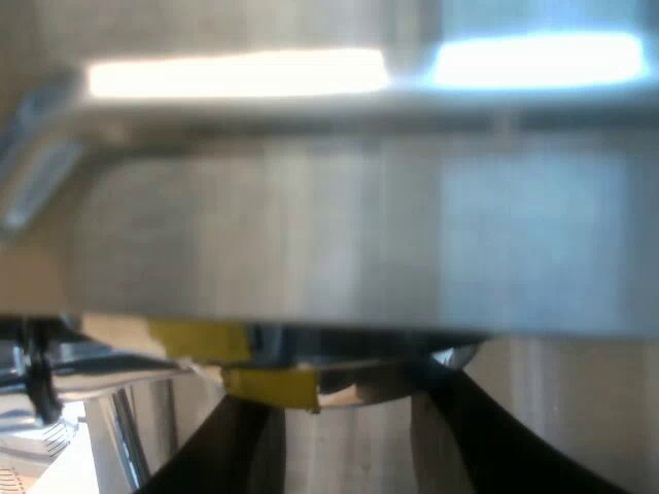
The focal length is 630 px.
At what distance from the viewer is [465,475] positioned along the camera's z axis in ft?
0.243

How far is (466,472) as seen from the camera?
73mm

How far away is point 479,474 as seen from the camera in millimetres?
71

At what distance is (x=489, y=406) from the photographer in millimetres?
85

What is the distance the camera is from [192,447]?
7.8 cm

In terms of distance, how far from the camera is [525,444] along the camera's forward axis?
0.075 meters
